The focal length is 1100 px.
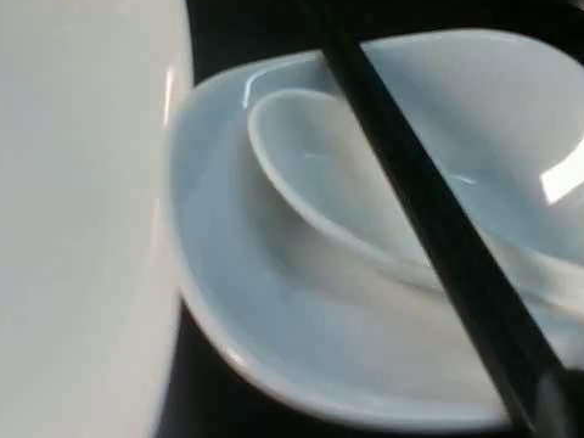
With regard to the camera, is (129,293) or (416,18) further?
(416,18)

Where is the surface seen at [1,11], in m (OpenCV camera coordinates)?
(-0.093, -0.067, 0.351)

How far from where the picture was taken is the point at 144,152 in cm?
31.3

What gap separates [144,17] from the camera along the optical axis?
33.8 cm

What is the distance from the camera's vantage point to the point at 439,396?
24.2 cm

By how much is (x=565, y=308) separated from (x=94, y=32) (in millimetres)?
173

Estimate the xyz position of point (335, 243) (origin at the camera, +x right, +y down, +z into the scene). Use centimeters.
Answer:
(1.1, 0.6, 27.9)

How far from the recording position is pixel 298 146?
0.297 m

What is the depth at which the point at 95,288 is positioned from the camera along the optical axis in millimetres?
287

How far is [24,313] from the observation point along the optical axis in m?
0.283

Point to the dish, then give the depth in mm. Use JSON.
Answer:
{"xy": [267, 287], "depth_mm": 277}

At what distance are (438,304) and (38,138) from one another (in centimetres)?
13.2

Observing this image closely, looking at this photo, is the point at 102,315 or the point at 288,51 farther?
the point at 288,51

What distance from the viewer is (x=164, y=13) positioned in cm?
33.5

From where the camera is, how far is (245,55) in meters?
0.360

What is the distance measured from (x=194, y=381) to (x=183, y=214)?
0.041 metres

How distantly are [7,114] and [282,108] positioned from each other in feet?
0.291
